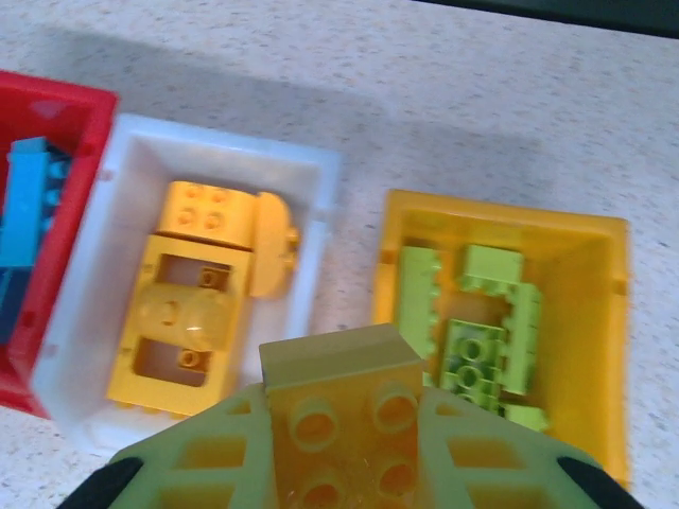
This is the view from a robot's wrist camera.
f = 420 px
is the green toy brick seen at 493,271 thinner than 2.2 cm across no
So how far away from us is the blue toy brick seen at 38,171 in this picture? 22.3 cm
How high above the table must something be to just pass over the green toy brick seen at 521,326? 3.3 cm
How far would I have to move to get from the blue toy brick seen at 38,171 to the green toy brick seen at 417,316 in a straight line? 22.4 cm
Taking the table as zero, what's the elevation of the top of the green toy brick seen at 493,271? 3.5 cm
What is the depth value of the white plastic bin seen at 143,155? 22.5 cm
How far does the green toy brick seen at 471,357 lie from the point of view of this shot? 24.6 cm
